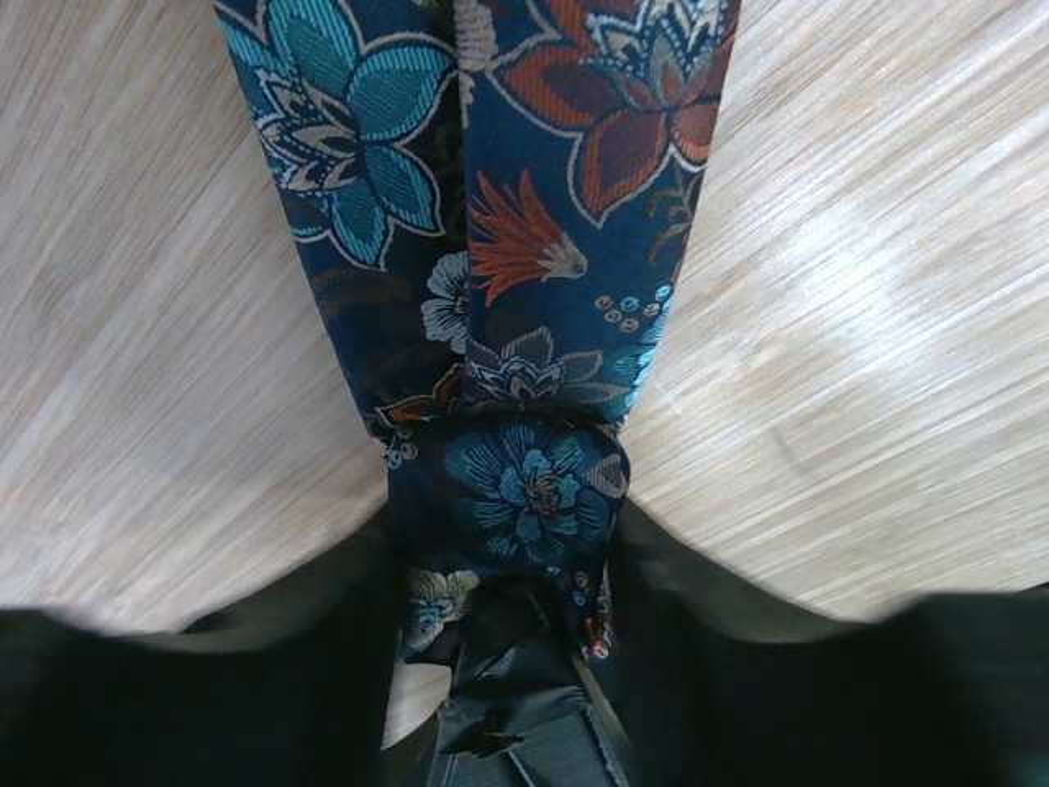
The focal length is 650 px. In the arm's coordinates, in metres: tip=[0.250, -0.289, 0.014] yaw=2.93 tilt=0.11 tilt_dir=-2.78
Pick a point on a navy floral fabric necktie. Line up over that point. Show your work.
Navy floral fabric necktie: at (485, 163)
Spot straight below the gripper: (511, 476)
Gap right in the picture ≈ -0.005 m
Gap up in the picture ≈ 0.088 m
Picture right, in the arm's axes = (cos(yaw), sin(yaw)) = (cos(2.93), sin(2.93)) = (-0.978, 0.210)
Picture up, in the arm's axes = (-sin(yaw), cos(yaw)) = (-0.210, -0.978)
Move = gap right × picture right + gap up × picture up = -0.005 × (-0.978, 0.210) + 0.088 × (-0.210, -0.978) = (-0.014, -0.087) m
New position = tip + move = (0.250, -0.289) + (-0.014, -0.087) = (0.236, -0.376) m
Length of the move = √((-0.014)² + (-0.087)²) = 0.088 m
Already lined up (within 0.02 m)? 0.088 ≥ 0.02, so no
